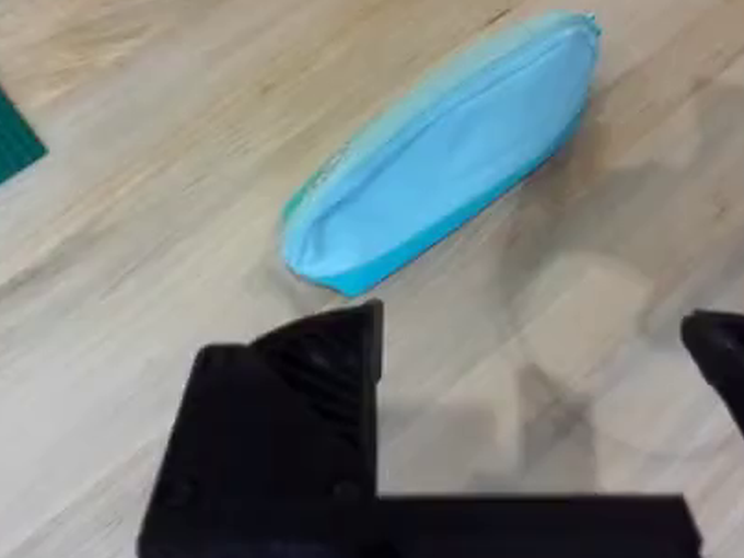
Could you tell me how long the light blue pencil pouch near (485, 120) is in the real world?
Approx. 0.235 meters.

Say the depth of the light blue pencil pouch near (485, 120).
Approx. 0.383 meters.

